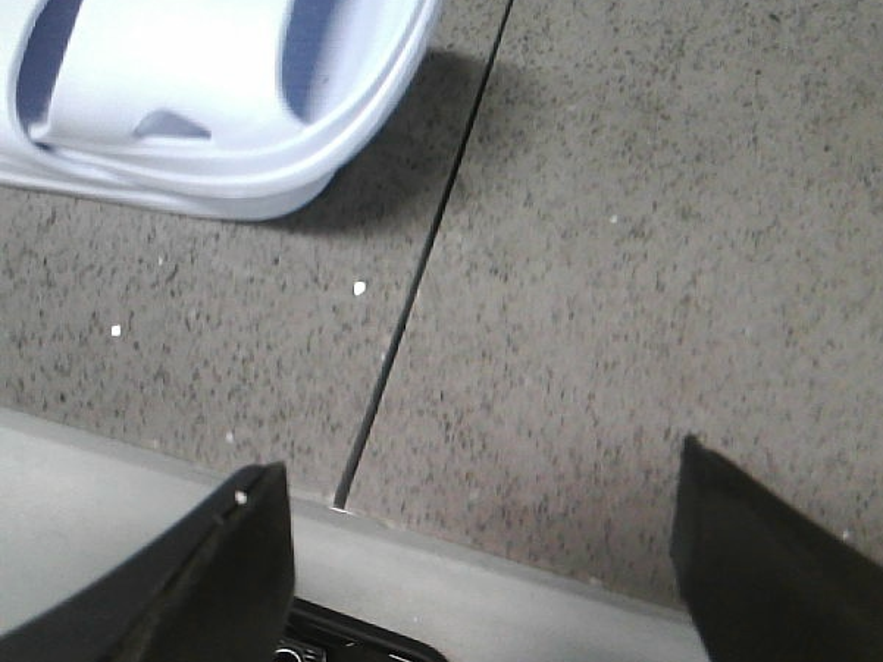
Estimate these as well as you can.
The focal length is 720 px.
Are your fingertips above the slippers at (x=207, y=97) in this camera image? No
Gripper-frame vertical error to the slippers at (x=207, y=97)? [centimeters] 5.3 centimeters up
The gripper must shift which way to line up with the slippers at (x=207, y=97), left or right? Left
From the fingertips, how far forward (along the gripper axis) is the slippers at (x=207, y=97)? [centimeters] 16.1 centimeters
